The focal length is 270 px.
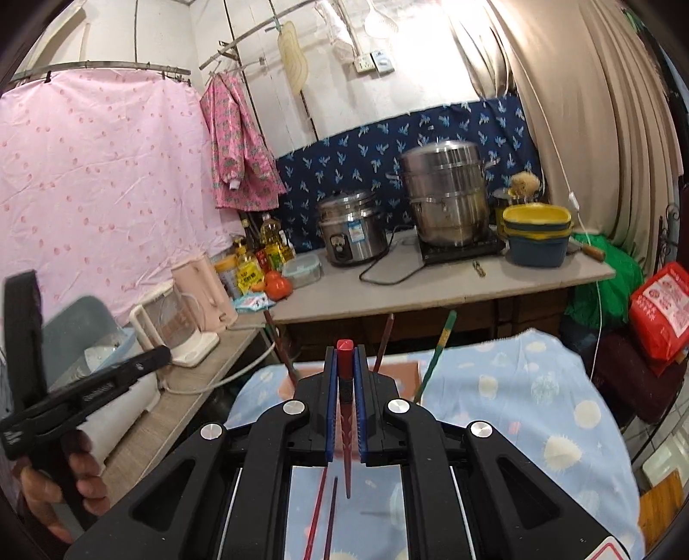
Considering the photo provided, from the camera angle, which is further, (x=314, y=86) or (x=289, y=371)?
(x=314, y=86)

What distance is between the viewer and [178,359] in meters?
0.617

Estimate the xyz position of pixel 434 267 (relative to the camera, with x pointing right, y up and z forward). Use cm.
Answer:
(27.8, 7.2, 81.4)

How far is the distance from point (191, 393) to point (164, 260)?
56.8 cm

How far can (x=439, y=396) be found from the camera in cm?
40.3

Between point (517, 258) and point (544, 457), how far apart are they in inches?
22.97

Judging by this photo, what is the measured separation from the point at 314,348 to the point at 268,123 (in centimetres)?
113.6

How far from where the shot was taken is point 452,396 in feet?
1.289

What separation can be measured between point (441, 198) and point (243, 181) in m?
0.887

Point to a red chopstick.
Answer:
[345, 413]

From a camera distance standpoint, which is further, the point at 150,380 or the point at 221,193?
the point at 221,193

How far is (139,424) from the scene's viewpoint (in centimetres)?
42.6

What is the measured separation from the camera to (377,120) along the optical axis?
0.962 metres

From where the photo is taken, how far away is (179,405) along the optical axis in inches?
18.83

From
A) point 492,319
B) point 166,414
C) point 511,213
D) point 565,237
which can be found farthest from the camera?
point 492,319

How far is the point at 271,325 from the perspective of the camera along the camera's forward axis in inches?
14.45

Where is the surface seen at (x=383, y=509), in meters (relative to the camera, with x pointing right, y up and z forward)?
(0.049, -0.291, 0.264)

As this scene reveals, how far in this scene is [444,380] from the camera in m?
0.415
